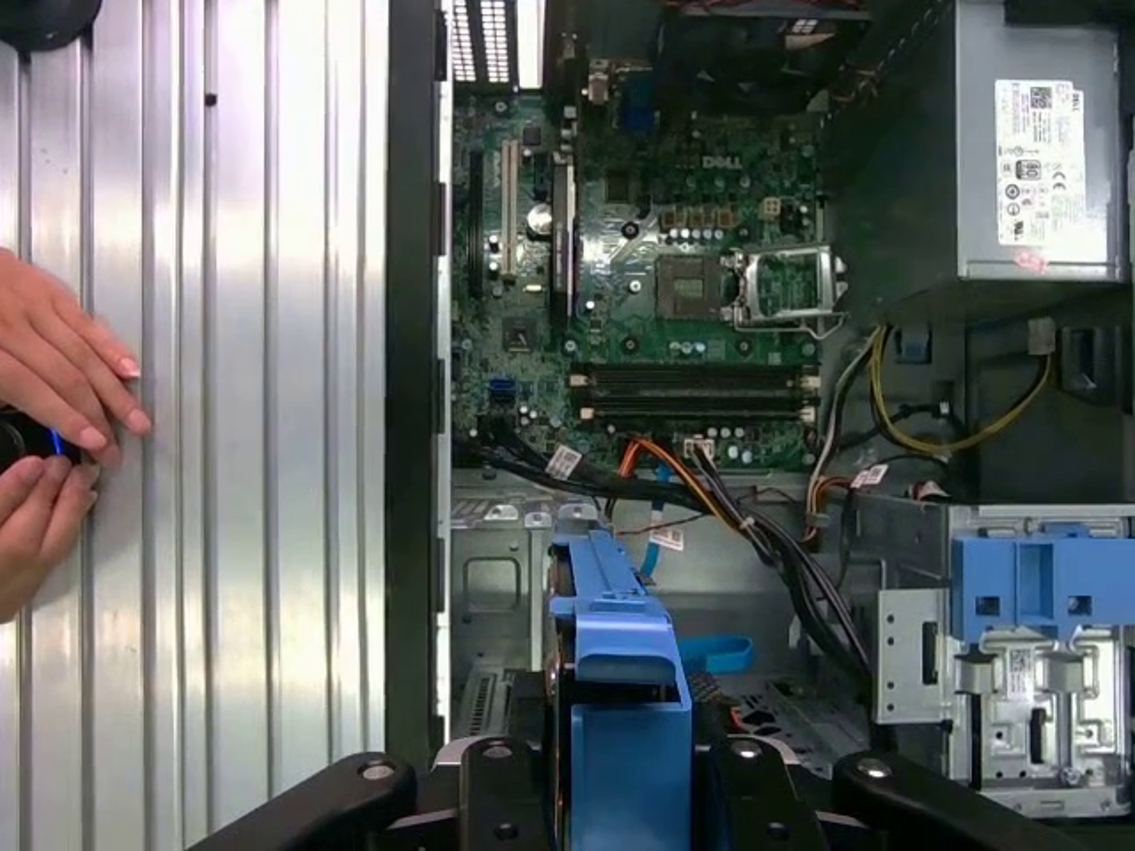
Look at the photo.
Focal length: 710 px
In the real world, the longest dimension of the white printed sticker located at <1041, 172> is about 8 centimeters.
